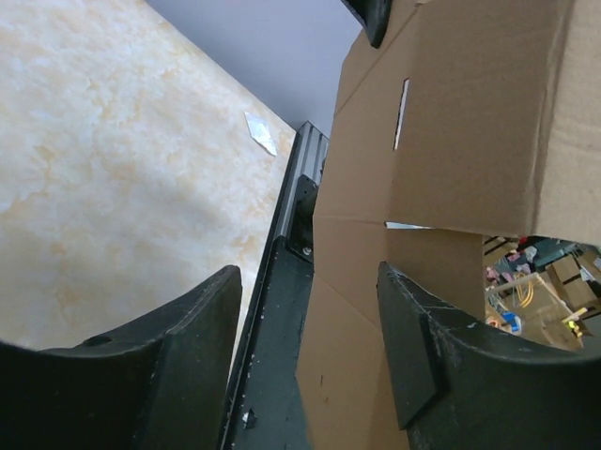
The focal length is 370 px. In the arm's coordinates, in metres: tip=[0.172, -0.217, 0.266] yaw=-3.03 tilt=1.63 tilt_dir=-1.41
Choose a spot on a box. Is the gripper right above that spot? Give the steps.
Box: at (455, 133)
Spot straight below the gripper: (307, 272)
Gap right in the picture ≈ 0.002 m
Gap up in the picture ≈ 0.015 m
Picture right, in the arm's axes = (cos(yaw), sin(yaw)) = (cos(-3.03), sin(-3.03)) = (-0.994, -0.111)
Picture up, in the arm's axes = (-sin(yaw), cos(yaw)) = (0.111, -0.994)
Move = gap right · picture right + gap up · picture up = 0.002 · (-0.994, -0.111) + 0.015 · (0.111, -0.994) = (0.000, -0.015) m
Goal = tip + move = (0.172, -0.217) + (0.000, -0.015) = (0.172, -0.232) m
Distance to move = √(0.000² + (-0.015)²) = 0.015 m
Lined up (within 0.02 m)? 0.015 < 0.02, so yes
